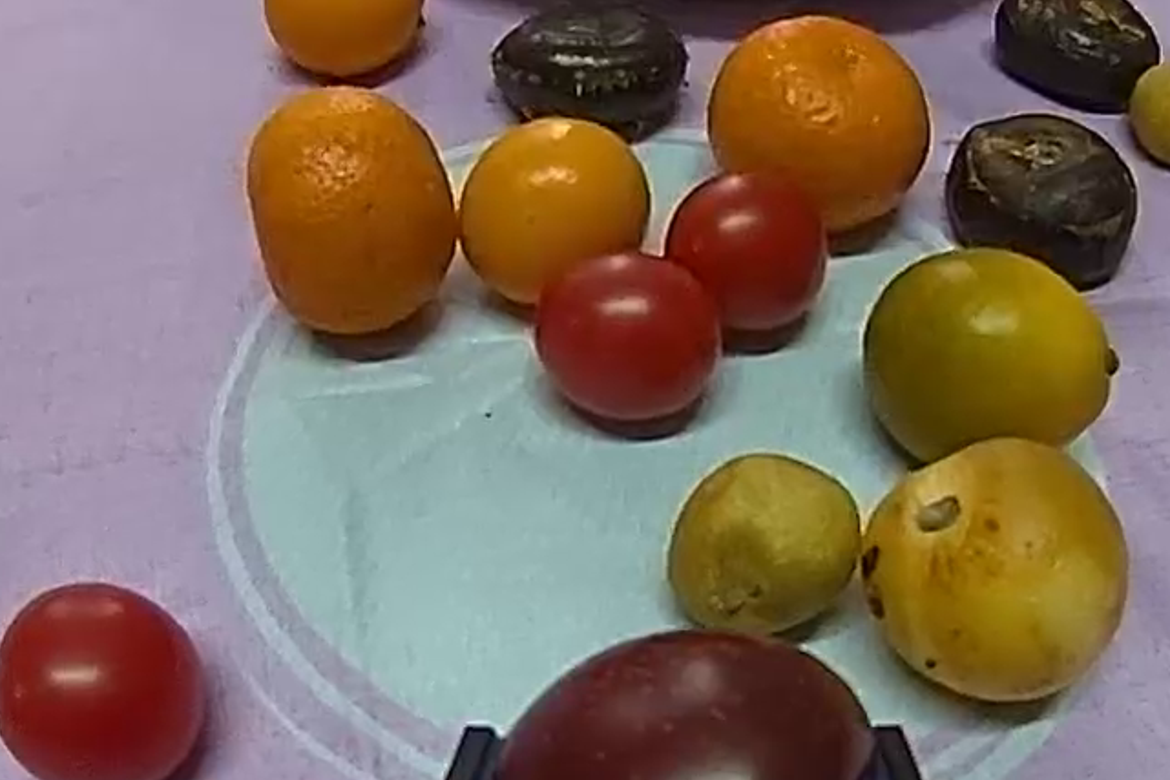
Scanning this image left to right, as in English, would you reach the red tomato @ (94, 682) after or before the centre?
before
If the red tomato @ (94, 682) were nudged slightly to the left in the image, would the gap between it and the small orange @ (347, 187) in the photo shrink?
no
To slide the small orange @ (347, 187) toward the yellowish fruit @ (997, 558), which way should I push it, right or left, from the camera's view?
right
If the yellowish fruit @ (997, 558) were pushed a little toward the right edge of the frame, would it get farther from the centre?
yes
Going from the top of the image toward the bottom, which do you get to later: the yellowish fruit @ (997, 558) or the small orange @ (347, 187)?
the yellowish fruit
